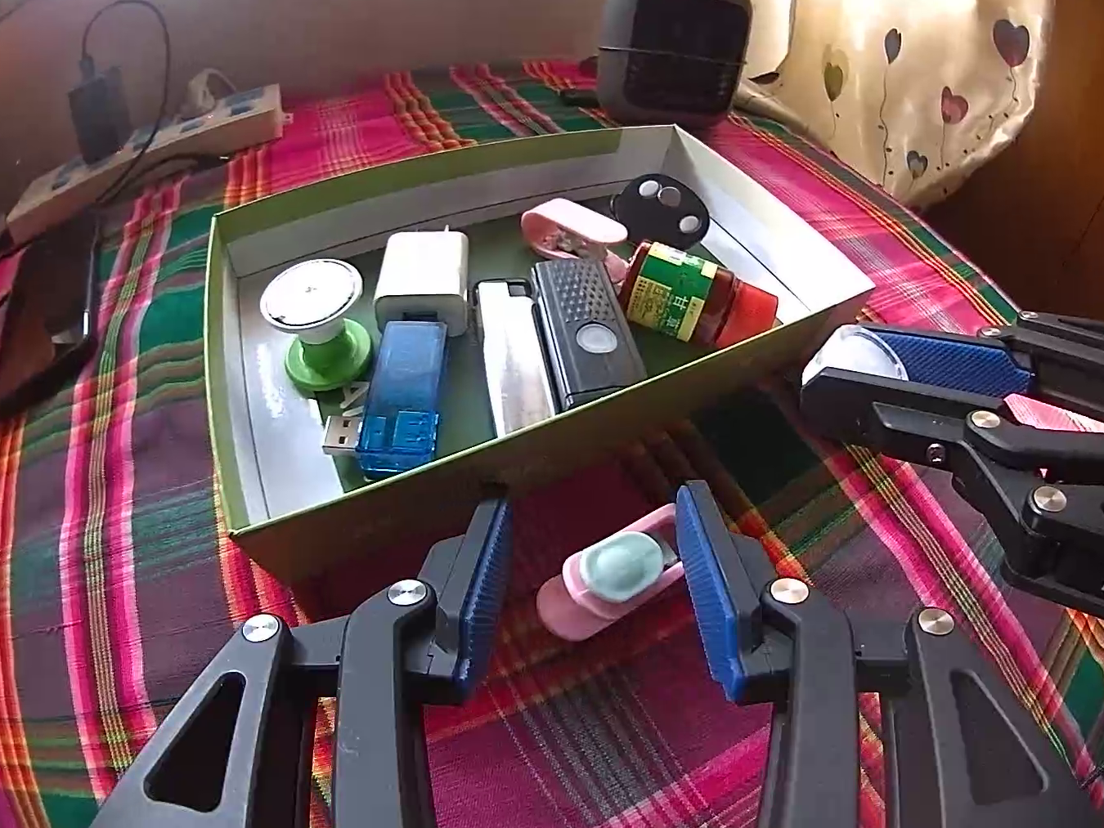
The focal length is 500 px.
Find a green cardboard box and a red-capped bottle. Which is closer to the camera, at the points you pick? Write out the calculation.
Green cardboard box: at (511, 458), depth ~ 12.1 cm
Red-capped bottle: at (694, 293), depth ~ 17.3 cm
Depths: 12.1 < 17.3
Answer: green cardboard box
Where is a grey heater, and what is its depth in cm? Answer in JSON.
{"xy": [670, 46], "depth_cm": 31.2}
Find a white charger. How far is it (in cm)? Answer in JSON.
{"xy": [421, 281], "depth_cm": 16.4}
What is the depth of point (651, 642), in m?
0.119
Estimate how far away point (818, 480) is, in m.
0.162
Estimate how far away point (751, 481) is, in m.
0.159
